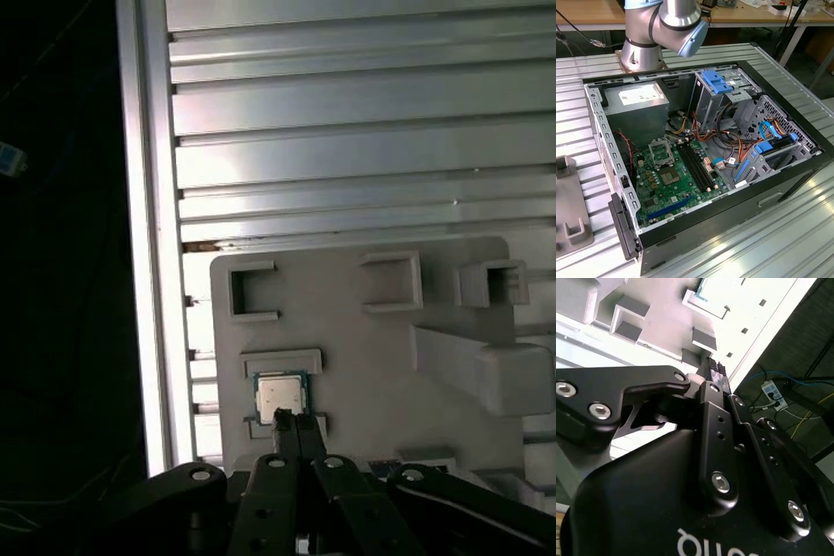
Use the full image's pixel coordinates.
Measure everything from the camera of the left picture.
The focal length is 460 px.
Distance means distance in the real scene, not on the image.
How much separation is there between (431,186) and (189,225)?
0.18 metres

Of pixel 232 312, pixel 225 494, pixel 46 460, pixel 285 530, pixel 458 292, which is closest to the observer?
pixel 285 530

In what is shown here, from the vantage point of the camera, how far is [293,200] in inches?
13.53

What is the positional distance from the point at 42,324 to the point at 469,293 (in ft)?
3.74

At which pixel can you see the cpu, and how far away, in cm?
(280,397), 31.9 cm

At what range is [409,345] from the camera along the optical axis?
332mm

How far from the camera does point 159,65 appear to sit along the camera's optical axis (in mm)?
347

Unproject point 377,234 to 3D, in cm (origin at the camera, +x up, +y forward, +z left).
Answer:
(3.2, 34.2, -7.4)

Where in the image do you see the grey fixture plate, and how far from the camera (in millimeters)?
(371, 371), 332 millimeters

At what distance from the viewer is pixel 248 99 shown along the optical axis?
1.134 feet

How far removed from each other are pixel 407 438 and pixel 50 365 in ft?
3.58

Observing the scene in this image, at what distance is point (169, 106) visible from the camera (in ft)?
1.14

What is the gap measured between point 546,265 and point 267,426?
0.777 ft

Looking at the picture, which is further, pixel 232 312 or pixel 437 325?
pixel 437 325

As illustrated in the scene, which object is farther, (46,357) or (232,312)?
(46,357)

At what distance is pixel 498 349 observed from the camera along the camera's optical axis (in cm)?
19.7

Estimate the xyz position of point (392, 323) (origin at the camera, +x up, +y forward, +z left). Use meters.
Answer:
(-0.033, 0.333, -0.083)

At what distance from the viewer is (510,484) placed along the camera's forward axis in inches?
12.54

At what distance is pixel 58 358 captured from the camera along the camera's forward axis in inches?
46.20
